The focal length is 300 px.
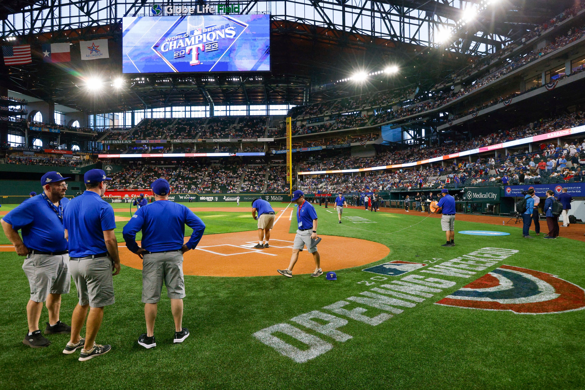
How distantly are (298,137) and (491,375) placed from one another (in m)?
63.2

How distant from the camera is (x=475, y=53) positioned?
47188mm

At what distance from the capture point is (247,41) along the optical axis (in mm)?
42719

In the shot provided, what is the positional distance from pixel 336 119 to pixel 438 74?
2086cm

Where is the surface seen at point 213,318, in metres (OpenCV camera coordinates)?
(-1.22, 1.91, 4.58)

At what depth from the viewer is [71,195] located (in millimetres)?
50312

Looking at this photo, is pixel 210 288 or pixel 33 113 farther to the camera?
pixel 33 113

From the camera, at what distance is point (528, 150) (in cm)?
3300

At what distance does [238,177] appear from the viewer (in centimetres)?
6147

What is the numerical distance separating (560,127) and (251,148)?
168 ft

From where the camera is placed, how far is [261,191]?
55.7 m

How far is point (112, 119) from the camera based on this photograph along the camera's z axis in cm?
7469

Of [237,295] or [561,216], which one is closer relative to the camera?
[237,295]

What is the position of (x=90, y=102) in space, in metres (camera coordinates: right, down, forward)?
(-44.28, -20.42, 64.94)

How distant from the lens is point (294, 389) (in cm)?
285

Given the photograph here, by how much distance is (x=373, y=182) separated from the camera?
48.2 metres

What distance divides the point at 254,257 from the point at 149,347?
5.64 meters

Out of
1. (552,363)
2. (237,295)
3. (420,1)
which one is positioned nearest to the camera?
(552,363)

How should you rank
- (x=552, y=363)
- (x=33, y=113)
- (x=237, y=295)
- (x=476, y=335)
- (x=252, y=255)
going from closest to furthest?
1. (x=552, y=363)
2. (x=476, y=335)
3. (x=237, y=295)
4. (x=252, y=255)
5. (x=33, y=113)

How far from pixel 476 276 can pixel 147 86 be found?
63.2 metres

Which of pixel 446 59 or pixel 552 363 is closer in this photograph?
pixel 552 363

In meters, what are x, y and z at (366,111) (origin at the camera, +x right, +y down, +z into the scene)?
(15.22, -17.19, 60.94)

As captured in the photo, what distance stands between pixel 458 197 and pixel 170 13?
45.2 metres
